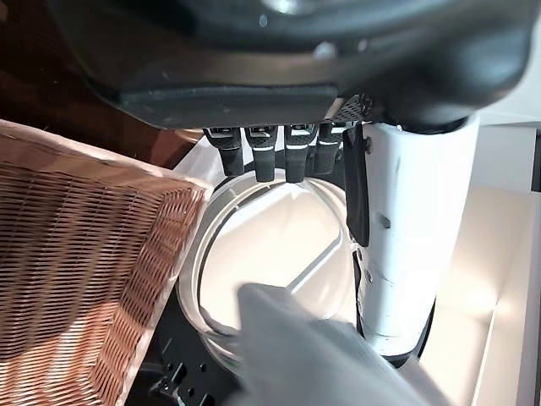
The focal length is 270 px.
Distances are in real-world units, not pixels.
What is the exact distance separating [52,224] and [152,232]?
4.22 inches

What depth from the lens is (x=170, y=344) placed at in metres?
0.390

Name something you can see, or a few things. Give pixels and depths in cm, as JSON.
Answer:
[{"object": "brown wicker basket", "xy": [76, 254], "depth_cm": 31.1}]

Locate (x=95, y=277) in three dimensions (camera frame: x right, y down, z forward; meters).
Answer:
(-0.223, 0.096, 0.334)

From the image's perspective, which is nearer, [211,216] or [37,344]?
[37,344]

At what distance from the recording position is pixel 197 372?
0.348 meters

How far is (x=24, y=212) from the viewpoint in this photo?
10.45 inches

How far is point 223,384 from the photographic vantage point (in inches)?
12.62

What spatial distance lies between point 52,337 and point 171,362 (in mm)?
146

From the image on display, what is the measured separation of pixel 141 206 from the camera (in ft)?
1.143

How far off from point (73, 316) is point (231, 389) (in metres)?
0.209

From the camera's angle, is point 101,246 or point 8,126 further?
point 101,246

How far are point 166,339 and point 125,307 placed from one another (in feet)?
0.268

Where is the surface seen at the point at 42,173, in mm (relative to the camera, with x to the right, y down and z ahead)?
(-229, -24, 265)

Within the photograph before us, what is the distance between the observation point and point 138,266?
14.27 inches

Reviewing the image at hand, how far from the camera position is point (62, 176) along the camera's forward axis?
277 millimetres

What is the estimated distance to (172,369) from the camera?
37.5 centimetres

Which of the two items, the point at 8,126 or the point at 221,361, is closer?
the point at 8,126
